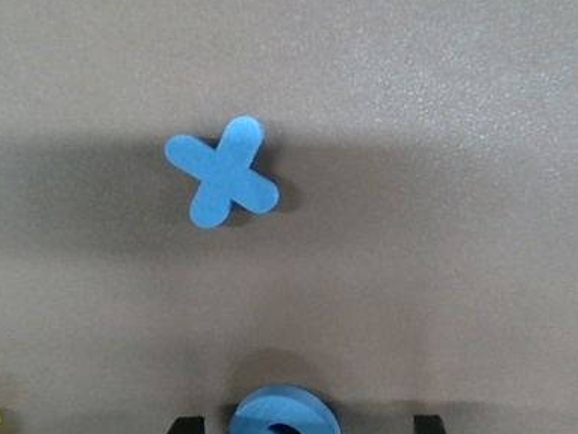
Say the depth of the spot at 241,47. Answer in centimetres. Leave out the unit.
14.9
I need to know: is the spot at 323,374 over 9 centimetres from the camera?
yep
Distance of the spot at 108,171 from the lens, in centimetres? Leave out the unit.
15.6
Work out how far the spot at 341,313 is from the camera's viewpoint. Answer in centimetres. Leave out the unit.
15.6
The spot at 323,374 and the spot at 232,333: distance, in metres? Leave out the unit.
0.027
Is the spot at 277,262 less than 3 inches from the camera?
nope
